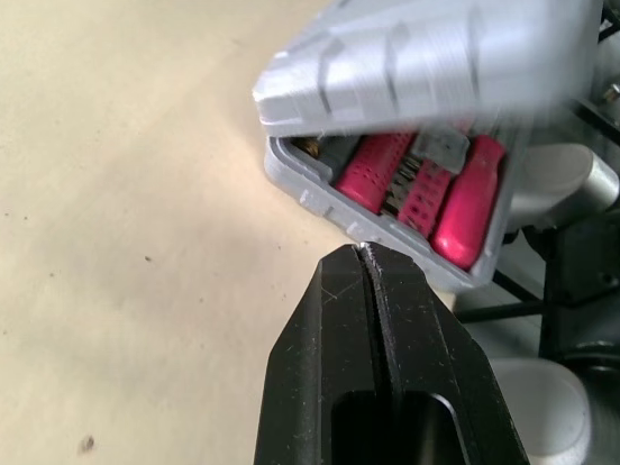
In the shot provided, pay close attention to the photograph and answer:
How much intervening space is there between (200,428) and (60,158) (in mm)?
114

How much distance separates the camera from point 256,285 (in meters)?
0.178

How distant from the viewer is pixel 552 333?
14.27 inches

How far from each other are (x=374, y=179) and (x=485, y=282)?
6.8cm

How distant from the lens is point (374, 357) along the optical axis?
0.062 meters

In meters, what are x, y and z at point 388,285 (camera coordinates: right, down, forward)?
(0.013, 0.009, 0.073)

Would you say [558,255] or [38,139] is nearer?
[38,139]

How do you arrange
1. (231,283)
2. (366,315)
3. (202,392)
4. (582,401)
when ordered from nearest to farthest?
1. (366,315)
2. (202,392)
3. (231,283)
4. (582,401)

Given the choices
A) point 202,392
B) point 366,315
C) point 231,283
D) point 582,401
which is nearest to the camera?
point 366,315

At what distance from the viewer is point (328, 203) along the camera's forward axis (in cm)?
19.3

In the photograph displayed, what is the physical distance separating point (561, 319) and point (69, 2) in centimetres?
39.4

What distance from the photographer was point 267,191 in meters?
0.198

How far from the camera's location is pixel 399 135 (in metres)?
0.217

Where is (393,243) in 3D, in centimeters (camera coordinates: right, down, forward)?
(3.7, 0.5, 19.5)

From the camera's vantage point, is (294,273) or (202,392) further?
(294,273)

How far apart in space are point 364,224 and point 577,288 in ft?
0.849

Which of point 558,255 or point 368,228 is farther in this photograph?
point 558,255

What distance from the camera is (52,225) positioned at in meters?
0.160

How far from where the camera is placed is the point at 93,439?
137mm

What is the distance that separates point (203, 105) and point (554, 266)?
0.340m

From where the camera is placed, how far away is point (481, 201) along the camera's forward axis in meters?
0.211

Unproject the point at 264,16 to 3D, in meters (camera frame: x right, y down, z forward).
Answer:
(-0.025, -0.118, 0.240)

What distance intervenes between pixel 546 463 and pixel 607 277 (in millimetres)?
154
